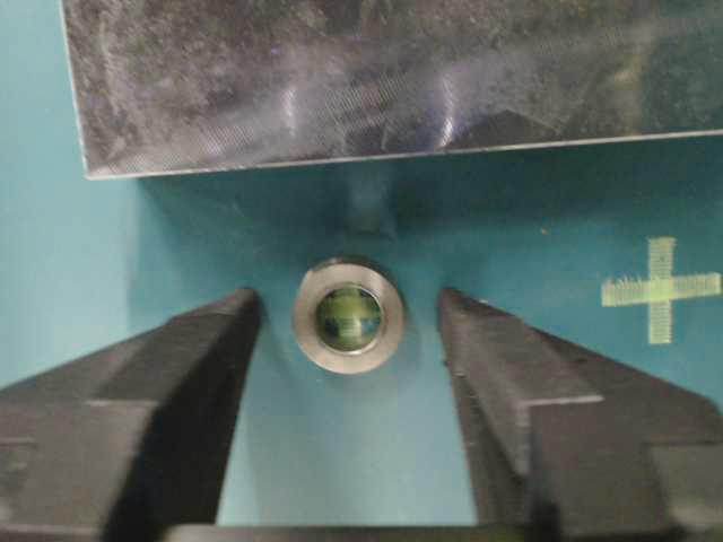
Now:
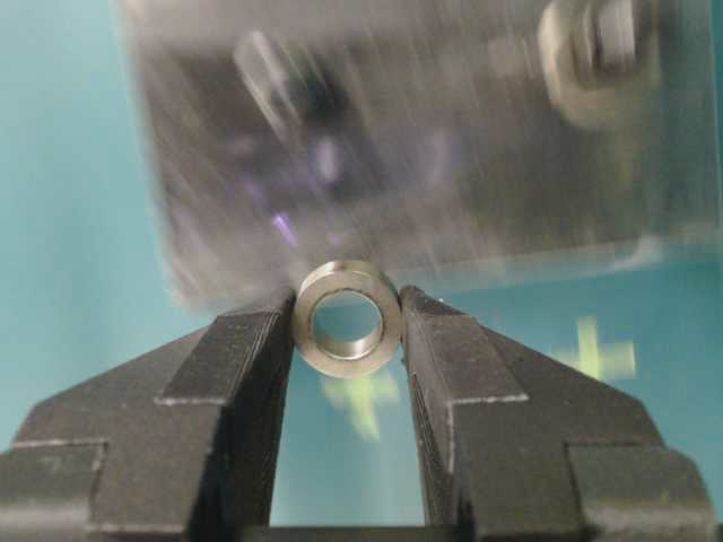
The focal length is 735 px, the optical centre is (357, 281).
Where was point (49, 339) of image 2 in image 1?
out of view
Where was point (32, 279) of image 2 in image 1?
out of view
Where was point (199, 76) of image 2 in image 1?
out of view
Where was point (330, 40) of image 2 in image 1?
out of view
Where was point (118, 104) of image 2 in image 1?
out of view
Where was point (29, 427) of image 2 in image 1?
on the gripper
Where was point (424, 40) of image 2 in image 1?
out of view
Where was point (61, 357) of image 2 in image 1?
out of view
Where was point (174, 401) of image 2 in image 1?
on the gripper
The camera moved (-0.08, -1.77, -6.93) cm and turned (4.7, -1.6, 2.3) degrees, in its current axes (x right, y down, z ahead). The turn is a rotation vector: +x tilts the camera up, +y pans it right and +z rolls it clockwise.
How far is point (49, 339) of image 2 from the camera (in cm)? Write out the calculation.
Same point in image 1: out of view, so can't triangulate
Estimated depth: about 23.5 cm
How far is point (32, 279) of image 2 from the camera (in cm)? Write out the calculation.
Same point in image 1: out of view, so can't triangulate
Estimated depth: about 23.2 cm
